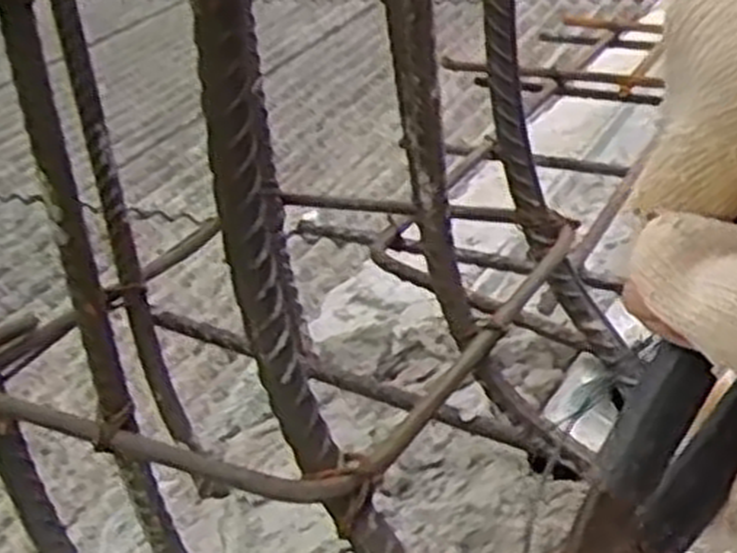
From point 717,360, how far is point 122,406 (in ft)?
0.600

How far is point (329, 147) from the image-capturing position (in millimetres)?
2535

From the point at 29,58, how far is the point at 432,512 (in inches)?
8.40

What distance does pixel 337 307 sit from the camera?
0.598 m

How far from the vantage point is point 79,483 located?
5.105ft

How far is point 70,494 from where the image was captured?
5.018 ft

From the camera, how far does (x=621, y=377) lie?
0.426 metres

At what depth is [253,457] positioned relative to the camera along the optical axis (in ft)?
1.517

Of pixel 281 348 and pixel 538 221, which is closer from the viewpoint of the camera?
pixel 281 348

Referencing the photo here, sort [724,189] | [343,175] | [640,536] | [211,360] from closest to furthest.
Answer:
[724,189] < [640,536] < [211,360] < [343,175]

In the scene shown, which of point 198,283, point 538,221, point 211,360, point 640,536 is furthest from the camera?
point 198,283

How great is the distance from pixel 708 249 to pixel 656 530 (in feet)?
0.275

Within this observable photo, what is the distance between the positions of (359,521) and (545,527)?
0.289 ft

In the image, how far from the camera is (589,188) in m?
0.745

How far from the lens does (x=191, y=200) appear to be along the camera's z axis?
2.563m

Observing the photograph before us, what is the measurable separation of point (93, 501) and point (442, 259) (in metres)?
1.302

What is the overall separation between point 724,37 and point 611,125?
1.999 feet

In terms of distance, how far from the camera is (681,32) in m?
0.260

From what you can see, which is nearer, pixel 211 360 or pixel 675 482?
pixel 675 482

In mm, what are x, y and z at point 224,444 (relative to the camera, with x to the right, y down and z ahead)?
(-71, 83, 485)

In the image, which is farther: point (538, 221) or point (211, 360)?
point (211, 360)

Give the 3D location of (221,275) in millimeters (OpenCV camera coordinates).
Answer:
(-321, -2, 2153)

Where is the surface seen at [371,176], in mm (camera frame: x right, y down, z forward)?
(7, -248, 2440)
